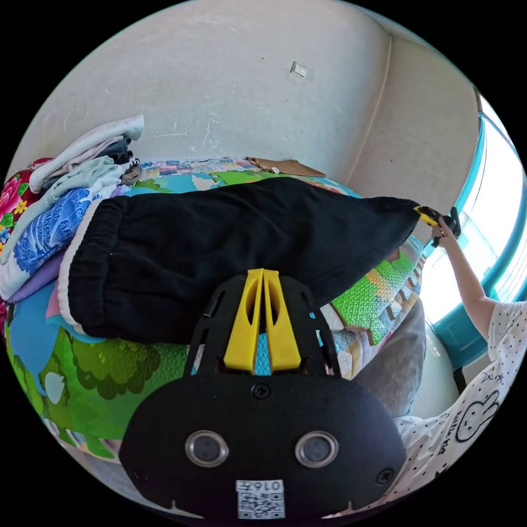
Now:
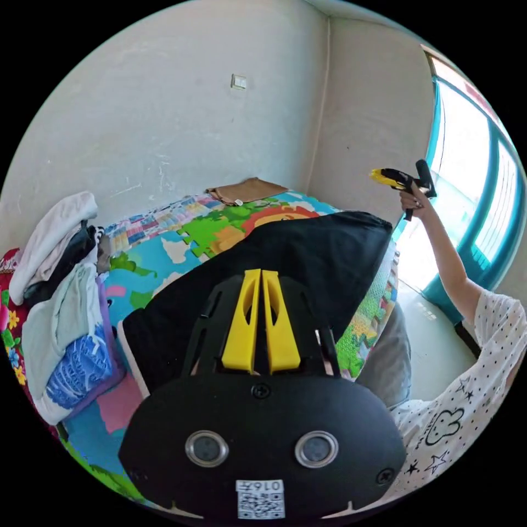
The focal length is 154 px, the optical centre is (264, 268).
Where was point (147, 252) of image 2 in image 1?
[175, 181]
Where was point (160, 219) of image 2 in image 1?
[195, 167]
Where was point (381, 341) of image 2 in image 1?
[398, 334]
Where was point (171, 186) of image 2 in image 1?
[214, 143]
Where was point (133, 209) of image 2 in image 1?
[173, 154]
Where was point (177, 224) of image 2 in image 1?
[211, 171]
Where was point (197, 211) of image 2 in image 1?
[233, 167]
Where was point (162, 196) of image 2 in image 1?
[203, 150]
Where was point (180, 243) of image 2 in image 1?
[209, 180]
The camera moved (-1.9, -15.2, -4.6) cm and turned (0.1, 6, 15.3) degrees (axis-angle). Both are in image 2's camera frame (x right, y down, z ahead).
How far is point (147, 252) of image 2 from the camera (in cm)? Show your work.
Same point in image 1: (175, 181)
Lens distortion: too large to triangulate
Estimated depth ~ 44.9 cm
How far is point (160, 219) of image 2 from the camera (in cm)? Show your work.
Same point in image 1: (195, 167)
Lens distortion: too large to triangulate
Estimated depth ~ 63.6 cm
